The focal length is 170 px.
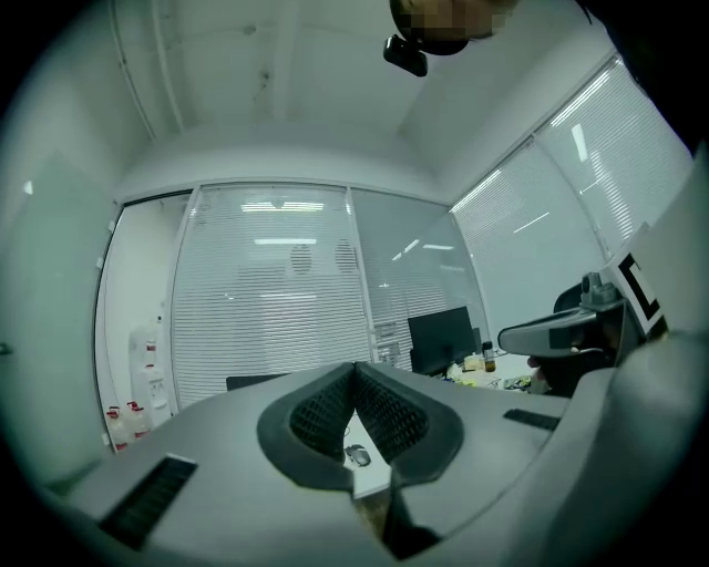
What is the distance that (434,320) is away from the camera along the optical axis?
3.741 ft

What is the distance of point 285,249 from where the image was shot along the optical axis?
112.9 cm

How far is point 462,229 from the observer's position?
5.932 ft

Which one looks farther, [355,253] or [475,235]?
[475,235]

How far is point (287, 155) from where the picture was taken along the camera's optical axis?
52.49 inches

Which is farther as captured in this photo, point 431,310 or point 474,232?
point 474,232

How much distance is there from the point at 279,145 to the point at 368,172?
97.5 centimetres

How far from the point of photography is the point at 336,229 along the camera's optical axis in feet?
4.279

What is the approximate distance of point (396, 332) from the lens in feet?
3.880

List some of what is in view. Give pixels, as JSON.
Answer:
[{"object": "mouse", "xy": [360, 454]}]

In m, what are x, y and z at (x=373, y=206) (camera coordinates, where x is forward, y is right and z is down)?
(1.495, 0.180, -0.723)

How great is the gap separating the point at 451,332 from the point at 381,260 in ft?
2.609

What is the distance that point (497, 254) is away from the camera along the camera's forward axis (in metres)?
1.423

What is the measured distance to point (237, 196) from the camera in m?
1.123

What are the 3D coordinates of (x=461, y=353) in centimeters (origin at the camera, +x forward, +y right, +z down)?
(113.5, 84.2, 56.4)

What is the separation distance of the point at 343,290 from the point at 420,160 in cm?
237.8

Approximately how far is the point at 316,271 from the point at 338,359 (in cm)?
60.8

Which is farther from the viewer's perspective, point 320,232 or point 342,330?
point 320,232
